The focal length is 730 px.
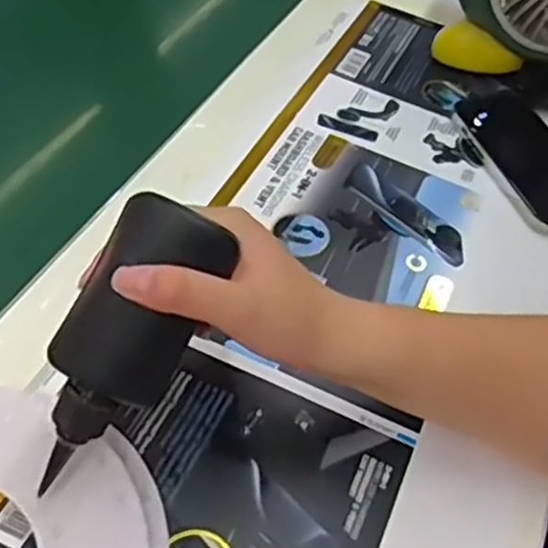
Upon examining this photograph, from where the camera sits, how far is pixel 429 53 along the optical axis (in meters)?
0.683

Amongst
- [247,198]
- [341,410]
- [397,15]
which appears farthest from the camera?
[397,15]

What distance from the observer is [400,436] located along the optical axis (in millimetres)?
441

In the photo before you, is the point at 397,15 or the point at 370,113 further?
the point at 397,15

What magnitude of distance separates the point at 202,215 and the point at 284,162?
0.227m

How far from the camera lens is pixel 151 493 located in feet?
1.338

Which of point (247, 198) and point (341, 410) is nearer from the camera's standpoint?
point (341, 410)

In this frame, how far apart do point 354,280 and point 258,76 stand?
230 millimetres

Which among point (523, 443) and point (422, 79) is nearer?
point (523, 443)

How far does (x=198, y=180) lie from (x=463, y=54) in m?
0.286

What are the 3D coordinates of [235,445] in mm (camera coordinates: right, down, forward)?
(-19, 94, 432)

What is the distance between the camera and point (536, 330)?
1.373 ft

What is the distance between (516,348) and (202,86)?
956 millimetres

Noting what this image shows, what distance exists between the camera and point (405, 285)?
0.519m

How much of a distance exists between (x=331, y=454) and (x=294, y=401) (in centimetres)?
3.8

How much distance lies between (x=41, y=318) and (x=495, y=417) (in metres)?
0.269

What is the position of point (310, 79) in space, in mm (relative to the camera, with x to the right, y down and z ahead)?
(33, -174, 643)

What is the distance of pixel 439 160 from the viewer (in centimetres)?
59.3

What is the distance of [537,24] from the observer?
722mm

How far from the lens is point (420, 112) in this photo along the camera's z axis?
62.9 cm

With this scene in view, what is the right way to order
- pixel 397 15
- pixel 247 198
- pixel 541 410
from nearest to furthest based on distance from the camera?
1. pixel 541 410
2. pixel 247 198
3. pixel 397 15

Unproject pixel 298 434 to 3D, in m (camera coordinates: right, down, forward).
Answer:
(0.016, 0.092, 0.440)

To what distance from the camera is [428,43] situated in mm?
690
